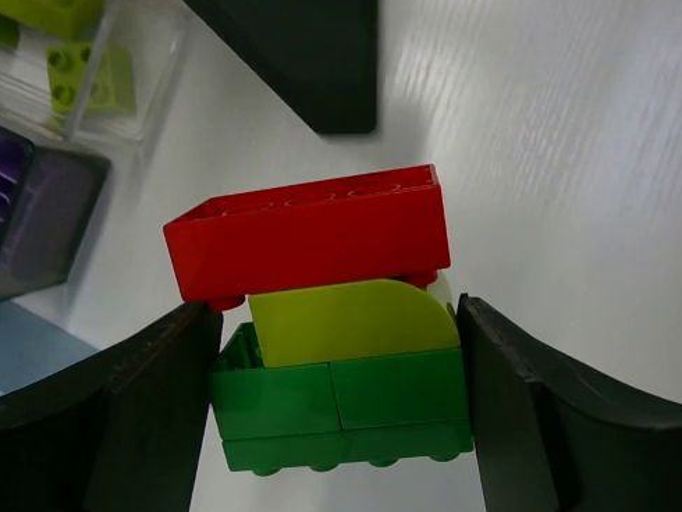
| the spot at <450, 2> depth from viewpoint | 25.0 cm. |
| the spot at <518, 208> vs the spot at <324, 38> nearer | The spot at <324, 38>. |
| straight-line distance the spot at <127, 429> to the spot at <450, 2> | 23.3 cm. |
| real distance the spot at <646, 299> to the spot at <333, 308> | 19.3 cm. |
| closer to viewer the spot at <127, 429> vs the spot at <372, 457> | The spot at <127, 429>. |
